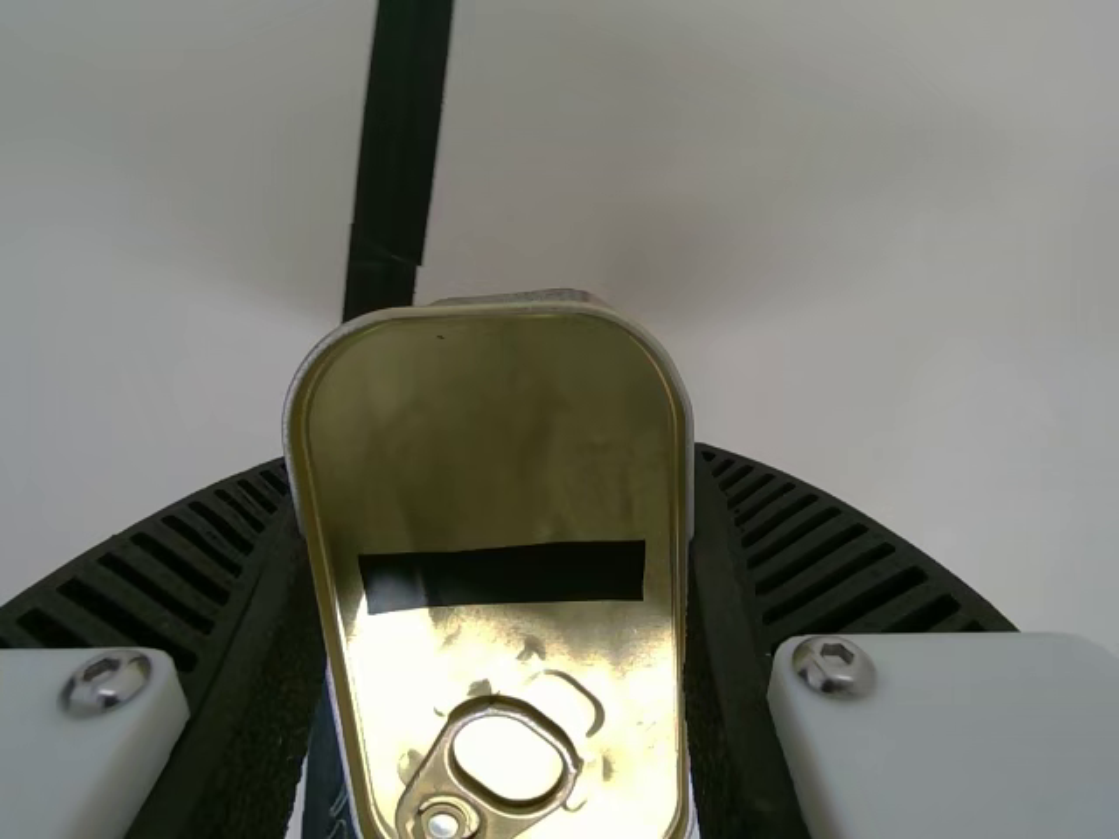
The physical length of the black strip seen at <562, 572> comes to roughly 1.5 in.
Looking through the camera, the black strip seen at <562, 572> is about 3.8 in away.
